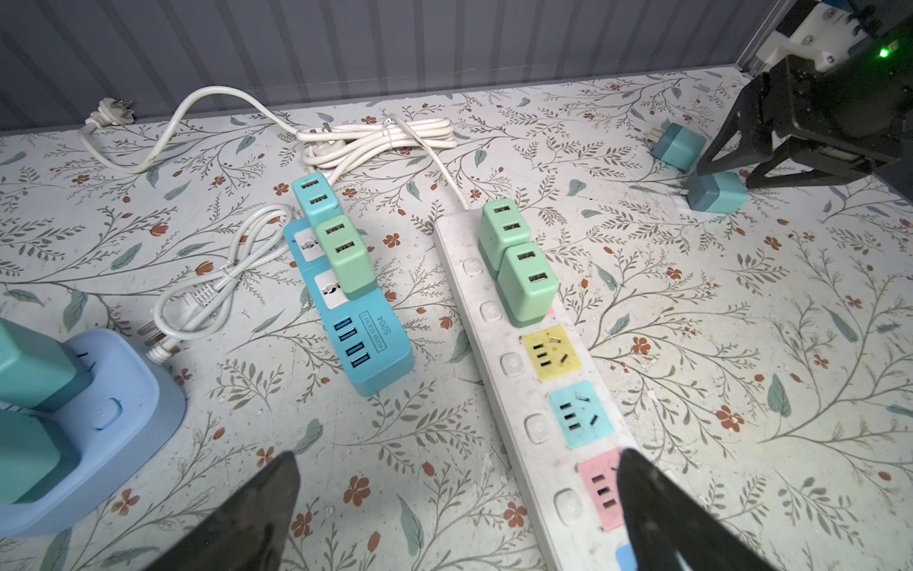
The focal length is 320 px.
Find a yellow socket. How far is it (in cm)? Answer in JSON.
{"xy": [550, 353], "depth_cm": 23.5}
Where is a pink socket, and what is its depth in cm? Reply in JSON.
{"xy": [600, 486], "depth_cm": 19.4}
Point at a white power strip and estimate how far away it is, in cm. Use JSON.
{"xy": [493, 312], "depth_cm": 24.8}
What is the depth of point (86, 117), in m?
0.423
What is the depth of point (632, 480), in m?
0.087
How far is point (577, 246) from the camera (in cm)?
32.6
